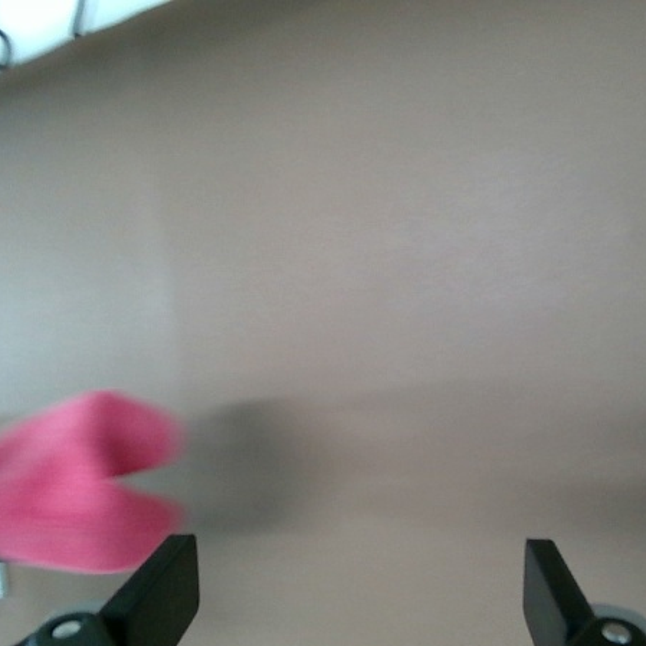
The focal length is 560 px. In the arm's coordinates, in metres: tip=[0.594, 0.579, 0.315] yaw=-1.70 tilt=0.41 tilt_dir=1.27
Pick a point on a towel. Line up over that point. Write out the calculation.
Towel: pixel (43, 502)
Going straight down, the gripper lands at: (538, 401)
Error right in the image: about -0.302 m
Error up in the image: about -0.054 m
Image right, in the arm's axes = (cos(yaw), sin(yaw)) = (cos(-1.70), sin(-1.70)) = (-0.129, -0.992)
Image up, in the arm's axes = (-sin(yaw), cos(yaw)) = (0.992, -0.129)
Move = error right * image right + error up * image up = -0.302 * (-0.129, -0.992) + (-0.054) * (0.992, -0.129) = (-0.015, 0.307) m
Target = tip + move = (0.594, 0.579) + (-0.015, 0.307) = (0.579, 0.886) m
Length of the move = sqrt((-0.015)^2 + 0.307^2) = 0.307 m
Lined up before the move (within 0.02 m)? 0.307 >= 0.02, so no
